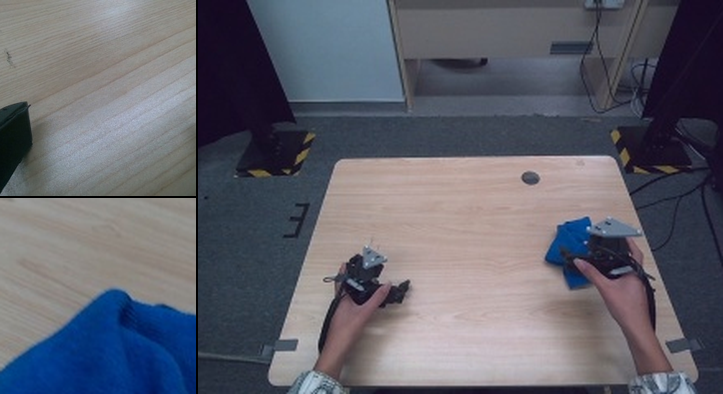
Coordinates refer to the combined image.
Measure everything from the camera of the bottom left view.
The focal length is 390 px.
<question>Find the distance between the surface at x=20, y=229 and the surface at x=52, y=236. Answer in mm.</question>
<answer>23 mm</answer>
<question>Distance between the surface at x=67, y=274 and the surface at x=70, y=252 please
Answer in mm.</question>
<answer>20 mm</answer>
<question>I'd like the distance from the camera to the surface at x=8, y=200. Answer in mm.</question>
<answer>290 mm</answer>
